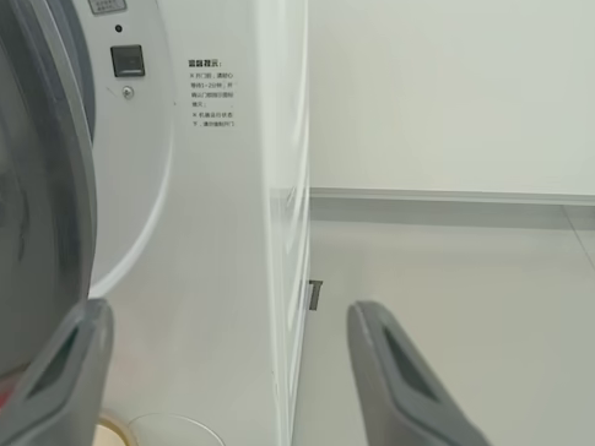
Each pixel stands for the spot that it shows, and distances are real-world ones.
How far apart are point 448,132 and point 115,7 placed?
749 mm

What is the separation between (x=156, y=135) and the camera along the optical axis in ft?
1.384

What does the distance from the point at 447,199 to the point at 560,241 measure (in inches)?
7.74

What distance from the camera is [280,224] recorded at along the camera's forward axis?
47.5 centimetres

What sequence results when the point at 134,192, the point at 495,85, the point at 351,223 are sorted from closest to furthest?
1. the point at 134,192
2. the point at 495,85
3. the point at 351,223

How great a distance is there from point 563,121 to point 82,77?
0.827 m

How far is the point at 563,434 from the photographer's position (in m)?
0.720

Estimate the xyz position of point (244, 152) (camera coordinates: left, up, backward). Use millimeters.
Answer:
(37, 47, -408)

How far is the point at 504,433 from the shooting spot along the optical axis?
71.8 centimetres

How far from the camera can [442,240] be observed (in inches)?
43.01

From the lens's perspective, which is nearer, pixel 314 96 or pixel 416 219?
pixel 314 96

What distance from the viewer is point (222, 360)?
50.4cm

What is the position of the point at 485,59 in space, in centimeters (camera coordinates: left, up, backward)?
(-27.4, 24.3, -96.9)

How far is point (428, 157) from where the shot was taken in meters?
1.066

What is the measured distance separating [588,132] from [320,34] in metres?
0.443

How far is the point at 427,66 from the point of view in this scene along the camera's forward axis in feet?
3.227

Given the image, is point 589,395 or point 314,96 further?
point 314,96

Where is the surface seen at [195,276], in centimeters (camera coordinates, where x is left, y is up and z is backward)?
(8.0, -4.1, -46.2)

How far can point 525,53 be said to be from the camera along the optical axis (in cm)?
96.2

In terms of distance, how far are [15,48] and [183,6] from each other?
12.8 centimetres

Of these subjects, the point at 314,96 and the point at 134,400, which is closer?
the point at 134,400

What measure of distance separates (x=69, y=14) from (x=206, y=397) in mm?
335

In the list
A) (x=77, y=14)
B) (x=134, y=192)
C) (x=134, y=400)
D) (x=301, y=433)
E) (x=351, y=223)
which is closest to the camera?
(x=77, y=14)
